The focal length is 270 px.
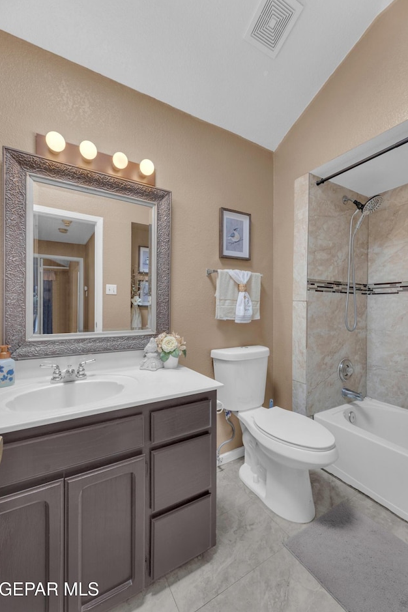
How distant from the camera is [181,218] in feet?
5.68

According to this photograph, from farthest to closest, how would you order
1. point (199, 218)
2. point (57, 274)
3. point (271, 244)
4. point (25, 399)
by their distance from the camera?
point (271, 244) → point (199, 218) → point (57, 274) → point (25, 399)

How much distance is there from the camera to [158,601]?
1070 mm

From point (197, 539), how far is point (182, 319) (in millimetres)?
1100

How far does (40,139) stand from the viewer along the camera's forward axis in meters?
1.31

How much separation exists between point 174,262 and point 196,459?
110 centimetres

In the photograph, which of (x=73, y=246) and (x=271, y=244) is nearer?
(x=73, y=246)

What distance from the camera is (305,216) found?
1917mm

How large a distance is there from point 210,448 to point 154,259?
1.06 m

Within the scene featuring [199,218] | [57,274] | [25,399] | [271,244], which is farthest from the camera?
[271,244]

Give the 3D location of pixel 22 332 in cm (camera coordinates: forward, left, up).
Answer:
(127, 86, -13)

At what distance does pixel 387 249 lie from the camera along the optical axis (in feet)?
7.35

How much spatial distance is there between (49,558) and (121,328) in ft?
3.15

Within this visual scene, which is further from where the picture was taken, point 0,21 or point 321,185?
point 321,185

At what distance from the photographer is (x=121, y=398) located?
101cm

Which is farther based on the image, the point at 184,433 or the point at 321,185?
the point at 321,185

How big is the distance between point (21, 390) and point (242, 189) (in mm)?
1836

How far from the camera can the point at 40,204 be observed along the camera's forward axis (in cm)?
132

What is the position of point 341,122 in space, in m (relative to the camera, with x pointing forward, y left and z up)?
(1.67, -0.86, 1.15)

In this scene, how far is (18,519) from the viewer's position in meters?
0.83

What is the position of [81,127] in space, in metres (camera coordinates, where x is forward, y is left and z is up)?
(1.42, 0.65, 0.95)

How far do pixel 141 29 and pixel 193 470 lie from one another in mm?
2129

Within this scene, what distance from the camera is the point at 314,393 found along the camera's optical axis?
77.4 inches
